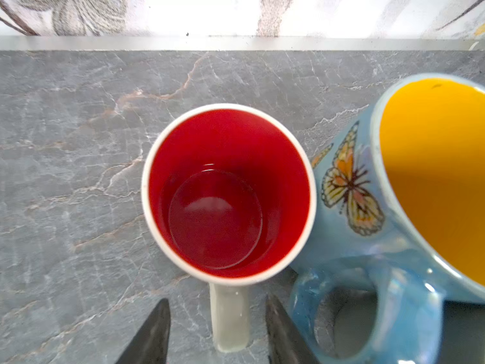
> Which way, left or right, would I slide the gripper in a photo edit to move it away from the handle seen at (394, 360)?
left
> If the arm was aimed at the red mug seen at (228, 187) but stopped at the light blue mug seen at (370, 249), on which side of its target did it miss, right or left?
right
> Ranking the objects by how close they appear to the image's bottom edge, closest first, does the handle rank above the light blue mug seen at (370, 249)?
yes
> Starting from the centre of the picture, which direction leads toward the light blue mug seen at (370, 249), right or left?
right
> Suppose the handle gets nudged to the left in the picture; would it end up more centred?
yes
> To focus on the red mug seen at (228, 187) instead of the light blue mug seen at (370, 249), should a photographer set the lens farther or nearer?
farther
